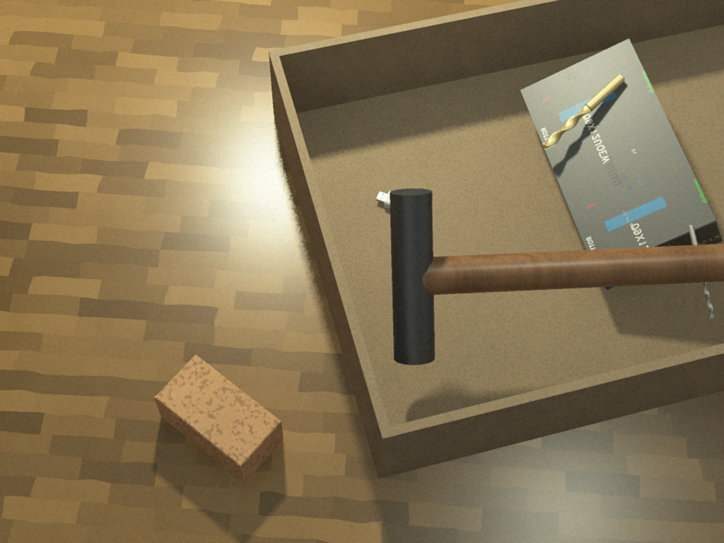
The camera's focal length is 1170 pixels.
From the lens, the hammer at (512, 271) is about 29.1 inches away.
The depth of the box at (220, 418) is 29.2 inches.
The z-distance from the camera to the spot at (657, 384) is 29.3 inches.
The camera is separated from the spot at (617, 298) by 32.4 inches.
